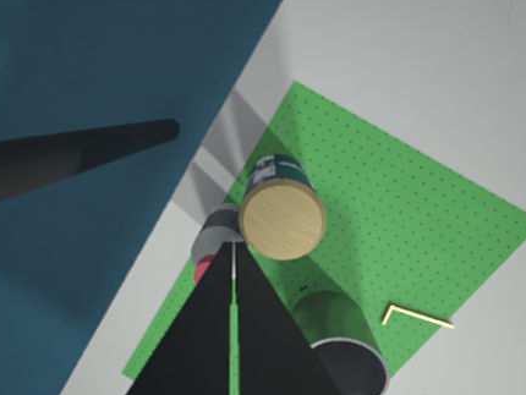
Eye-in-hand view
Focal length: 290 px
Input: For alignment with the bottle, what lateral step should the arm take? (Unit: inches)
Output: Left 0.7 in
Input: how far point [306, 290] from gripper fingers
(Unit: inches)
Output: 10.0 in
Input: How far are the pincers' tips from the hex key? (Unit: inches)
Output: 12.4 in
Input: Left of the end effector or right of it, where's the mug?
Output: Right
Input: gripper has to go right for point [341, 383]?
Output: Yes
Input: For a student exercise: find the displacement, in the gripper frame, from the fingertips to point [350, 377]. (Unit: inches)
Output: Right 5.3 in, then down 9.2 in, then forward 5.1 in
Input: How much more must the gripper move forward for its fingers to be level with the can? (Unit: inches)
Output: 2.8 in
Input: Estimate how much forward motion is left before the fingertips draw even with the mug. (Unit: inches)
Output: 6.3 in
